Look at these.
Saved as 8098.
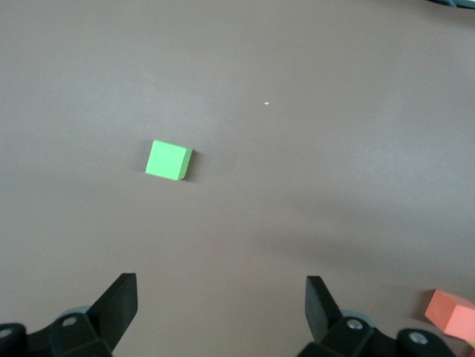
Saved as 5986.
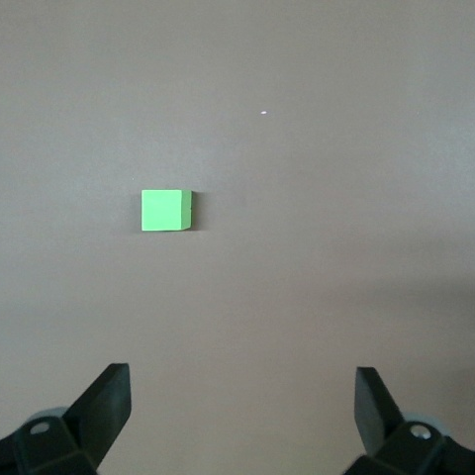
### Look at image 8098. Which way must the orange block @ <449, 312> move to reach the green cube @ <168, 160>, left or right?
Left

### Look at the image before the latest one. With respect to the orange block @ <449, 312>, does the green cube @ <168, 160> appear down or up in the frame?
Up

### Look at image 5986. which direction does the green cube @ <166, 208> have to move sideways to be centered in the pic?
Right

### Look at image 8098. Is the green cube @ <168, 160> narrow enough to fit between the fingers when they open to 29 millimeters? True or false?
False

